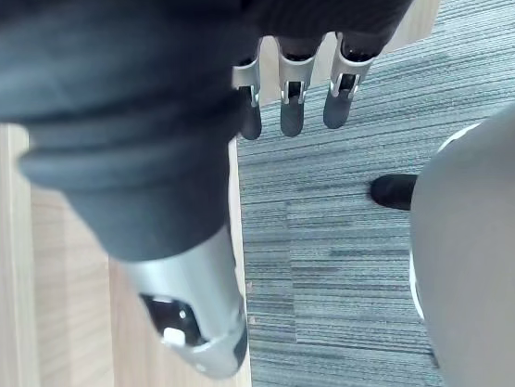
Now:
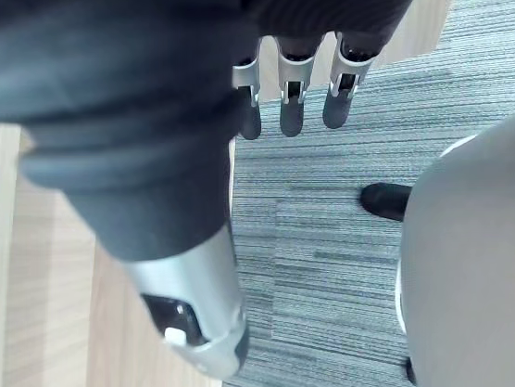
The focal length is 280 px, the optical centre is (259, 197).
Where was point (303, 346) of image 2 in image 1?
[329, 346]
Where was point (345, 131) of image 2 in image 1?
[346, 126]
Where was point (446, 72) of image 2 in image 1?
[443, 56]
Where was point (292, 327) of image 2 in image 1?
[316, 328]
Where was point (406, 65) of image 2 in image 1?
[402, 53]
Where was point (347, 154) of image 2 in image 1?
[352, 149]
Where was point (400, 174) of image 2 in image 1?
[408, 164]
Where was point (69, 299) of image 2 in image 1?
[90, 325]
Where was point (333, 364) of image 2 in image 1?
[362, 360]
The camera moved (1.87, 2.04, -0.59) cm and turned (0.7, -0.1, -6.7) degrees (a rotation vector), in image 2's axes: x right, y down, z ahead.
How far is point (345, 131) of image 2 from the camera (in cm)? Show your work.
Match in image 1: (346, 126)
Lens distortion: small
With the camera's turn undone = (346, 126) rotated by (-0.7, 0.1, 6.7) degrees = (354, 140)
Shift in x = 354 - 345 = 9 px, too small to triangulate
Depth by eye ≈ 59.9 cm
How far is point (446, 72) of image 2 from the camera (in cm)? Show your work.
Match in image 1: (443, 56)
Lens distortion: small
With the camera's turn undone = (443, 56) rotated by (-0.7, 0.1, 6.7) degrees = (458, 82)
Shift in x = 458 - 446 = 12 px
Pixels from centre = 458 - 259 = 199 px
Depth = (focal length * move right - pixels from centre * move ahead) / shift = (280 * 1.87 - 199 * (-0.59)) / 12 = (523.6 - (-117.41)) / 12 = 641.01 / 12 = 53.4 cm
